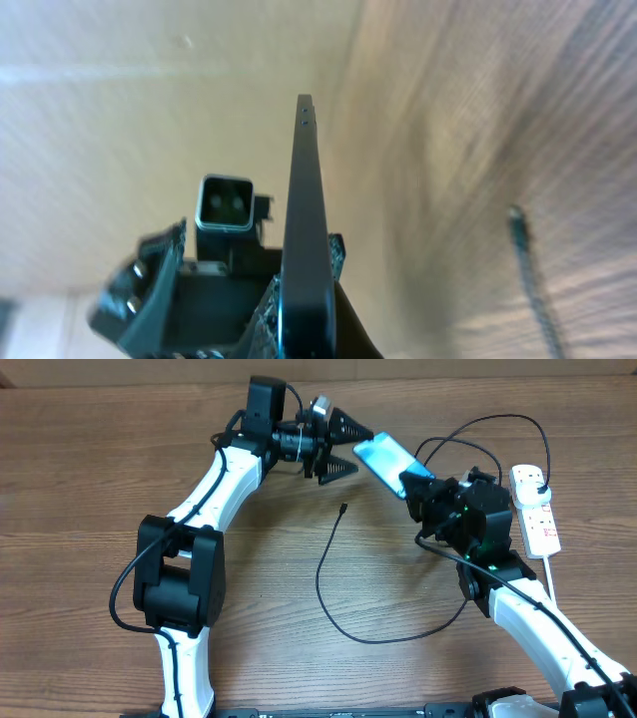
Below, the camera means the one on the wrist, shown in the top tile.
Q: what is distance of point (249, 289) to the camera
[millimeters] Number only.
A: 228
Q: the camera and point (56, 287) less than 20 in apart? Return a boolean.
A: false
